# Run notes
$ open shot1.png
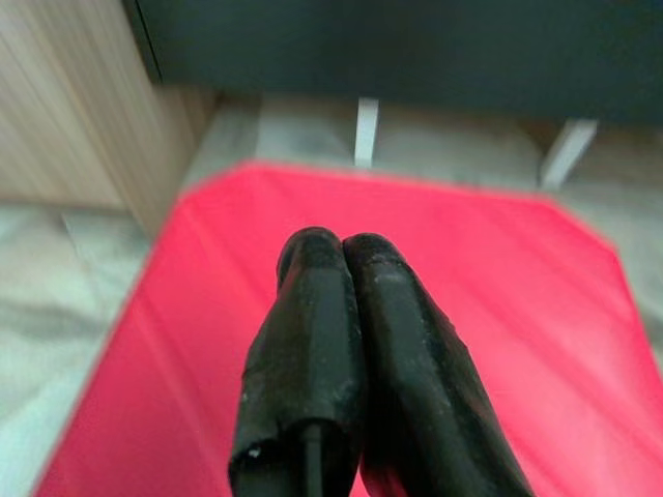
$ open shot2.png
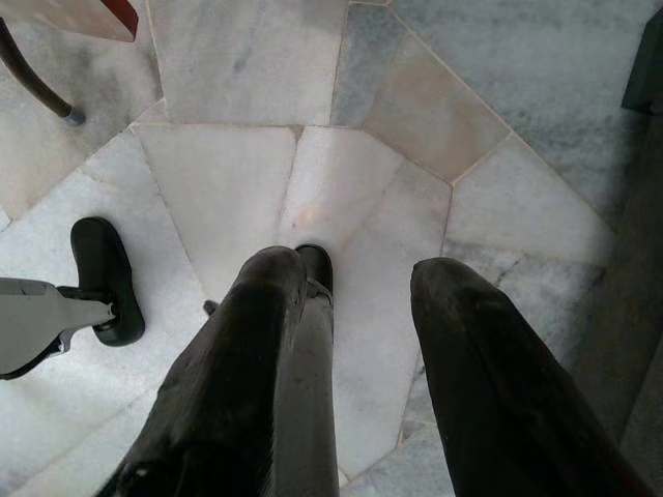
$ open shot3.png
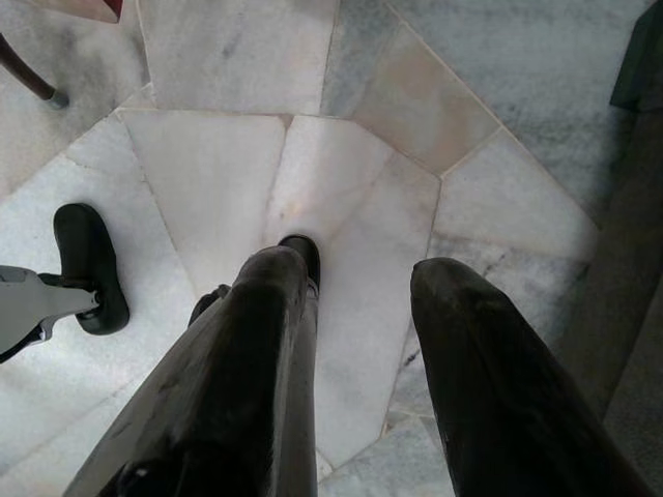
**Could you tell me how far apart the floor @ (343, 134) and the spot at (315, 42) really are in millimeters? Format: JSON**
{"value_mm": 133}

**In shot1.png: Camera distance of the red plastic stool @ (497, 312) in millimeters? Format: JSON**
{"value_mm": 209}

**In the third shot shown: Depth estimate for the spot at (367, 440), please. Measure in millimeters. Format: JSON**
{"value_mm": 675}

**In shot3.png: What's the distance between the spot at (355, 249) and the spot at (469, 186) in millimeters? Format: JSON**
{"value_mm": 197}

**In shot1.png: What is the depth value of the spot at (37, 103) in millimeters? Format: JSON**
{"value_mm": 537}

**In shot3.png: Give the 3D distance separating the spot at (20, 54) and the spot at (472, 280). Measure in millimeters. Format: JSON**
{"value_mm": 735}

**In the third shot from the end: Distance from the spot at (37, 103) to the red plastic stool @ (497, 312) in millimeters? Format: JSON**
{"value_mm": 607}

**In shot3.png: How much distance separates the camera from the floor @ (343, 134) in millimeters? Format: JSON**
{"value_mm": 614}

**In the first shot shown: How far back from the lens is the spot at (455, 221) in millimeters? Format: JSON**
{"value_mm": 244}

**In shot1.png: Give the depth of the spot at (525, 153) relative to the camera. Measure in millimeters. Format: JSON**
{"value_mm": 940}

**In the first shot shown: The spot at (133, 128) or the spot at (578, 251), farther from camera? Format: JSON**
{"value": "spot at (133, 128)"}

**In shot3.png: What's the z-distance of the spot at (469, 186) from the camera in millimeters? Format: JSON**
{"value_mm": 629}

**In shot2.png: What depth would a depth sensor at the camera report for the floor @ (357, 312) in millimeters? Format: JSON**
{"value_mm": 647}

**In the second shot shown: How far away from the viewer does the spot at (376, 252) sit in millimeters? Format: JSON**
{"value_mm": 637}

